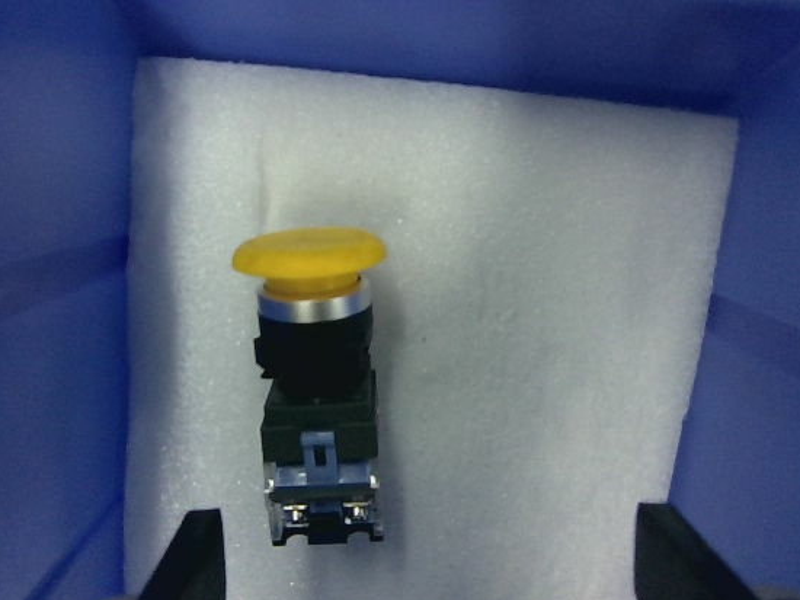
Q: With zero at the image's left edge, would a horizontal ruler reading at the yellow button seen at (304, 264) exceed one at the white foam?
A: No.
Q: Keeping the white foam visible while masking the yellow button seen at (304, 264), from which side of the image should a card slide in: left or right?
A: Left.
